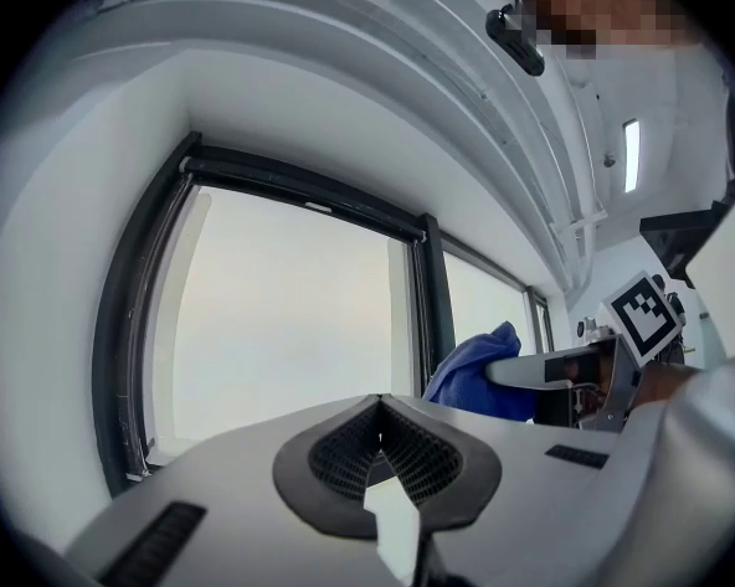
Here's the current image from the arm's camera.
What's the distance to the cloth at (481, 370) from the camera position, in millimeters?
approximately 153 mm
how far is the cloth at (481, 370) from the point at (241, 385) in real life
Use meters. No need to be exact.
approximately 0.50 m
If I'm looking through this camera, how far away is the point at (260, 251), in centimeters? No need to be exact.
approximately 50 cm
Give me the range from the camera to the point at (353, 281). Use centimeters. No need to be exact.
approximately 63 cm
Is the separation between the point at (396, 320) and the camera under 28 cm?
nope
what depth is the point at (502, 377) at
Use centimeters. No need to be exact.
approximately 14 cm
